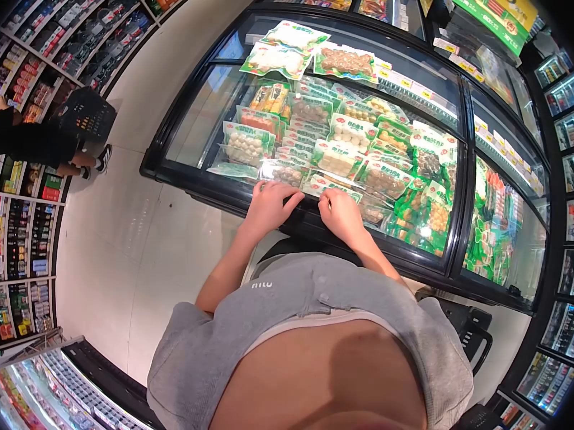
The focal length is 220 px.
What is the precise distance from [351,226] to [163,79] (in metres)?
2.101

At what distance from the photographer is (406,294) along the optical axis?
230mm

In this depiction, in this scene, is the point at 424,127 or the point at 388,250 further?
the point at 424,127

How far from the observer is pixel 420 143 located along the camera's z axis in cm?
74.6

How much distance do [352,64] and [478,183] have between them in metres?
0.793

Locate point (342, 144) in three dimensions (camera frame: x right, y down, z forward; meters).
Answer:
(0.214, -0.269, 0.798)

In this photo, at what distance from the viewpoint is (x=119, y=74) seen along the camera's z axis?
4.179 feet

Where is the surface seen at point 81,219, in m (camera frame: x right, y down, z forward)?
(-1.752, 0.010, 1.271)

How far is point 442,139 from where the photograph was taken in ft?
2.463

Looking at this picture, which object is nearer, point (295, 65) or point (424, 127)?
point (295, 65)

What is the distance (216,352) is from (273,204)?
285mm

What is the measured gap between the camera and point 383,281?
9.77 inches

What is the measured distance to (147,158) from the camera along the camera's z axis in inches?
20.98

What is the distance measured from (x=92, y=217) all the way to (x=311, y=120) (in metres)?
1.752

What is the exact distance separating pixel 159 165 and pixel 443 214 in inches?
42.22

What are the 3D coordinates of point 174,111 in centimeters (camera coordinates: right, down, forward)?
(-33.8, -32.3, 55.7)

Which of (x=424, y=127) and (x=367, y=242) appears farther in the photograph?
(x=424, y=127)

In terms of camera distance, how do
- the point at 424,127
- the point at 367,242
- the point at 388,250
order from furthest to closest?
the point at 424,127
the point at 388,250
the point at 367,242

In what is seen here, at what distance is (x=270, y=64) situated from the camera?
515mm

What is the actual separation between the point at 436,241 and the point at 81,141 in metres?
2.664

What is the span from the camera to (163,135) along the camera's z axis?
1.803 feet

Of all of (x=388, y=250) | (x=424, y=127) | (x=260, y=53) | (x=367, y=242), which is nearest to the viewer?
(x=367, y=242)

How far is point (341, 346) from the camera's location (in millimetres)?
171
